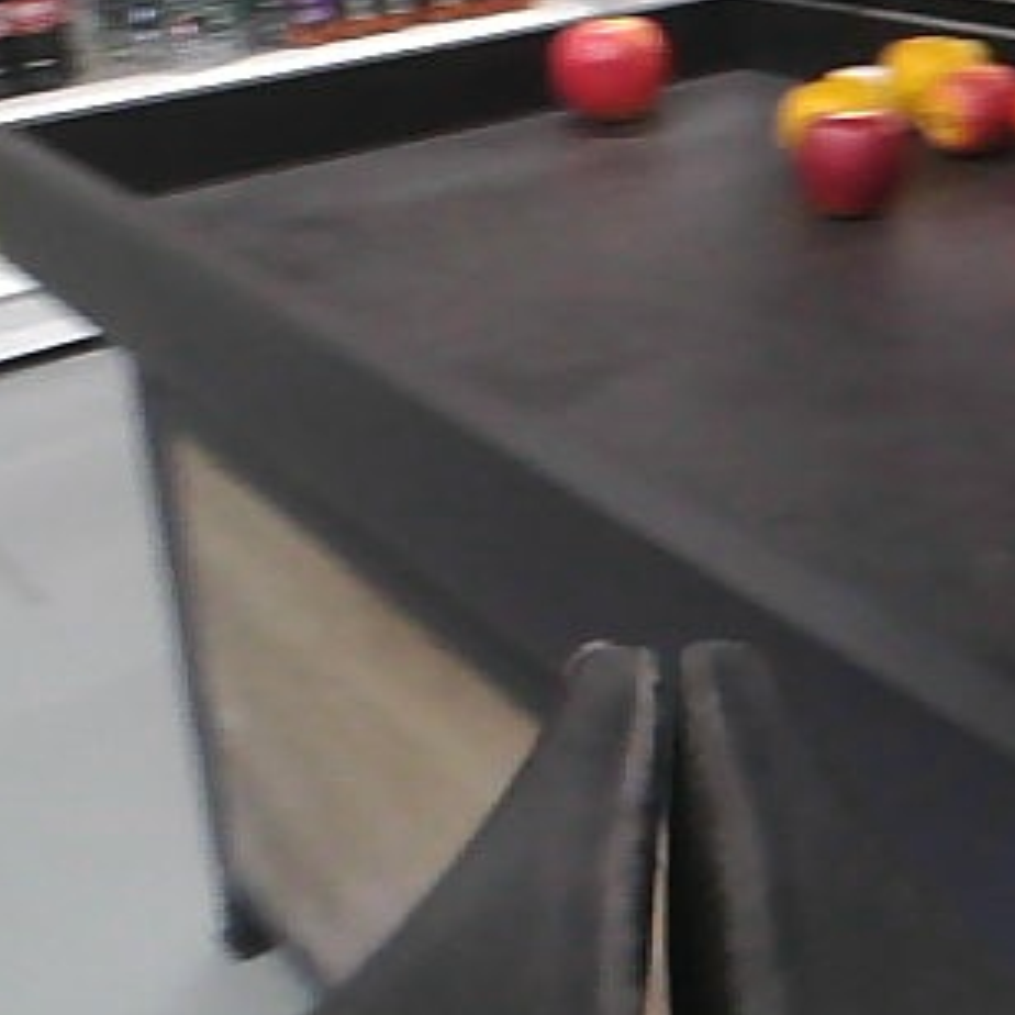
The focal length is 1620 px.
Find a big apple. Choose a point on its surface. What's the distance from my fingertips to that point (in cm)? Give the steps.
Where the fingertips would meet: pixel (667, 772), depth ≈ 12.0 cm
Big apple: pixel (611, 64), depth ≈ 135.4 cm
Ahead = object depth - fingertip depth = 135.4 - 12.0 = 123.4 cm
Right of the fingertips ≈ -4.6 cm
Down from the fingertips ≈ -28.2 cm
Straight-line distance = √(ahead² + right² + down²) = √(123.4² + (-4.6)² + (-28.2)²) = 126.7 cm
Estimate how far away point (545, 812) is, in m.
0.091
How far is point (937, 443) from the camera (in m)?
0.777
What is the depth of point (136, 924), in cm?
150.0
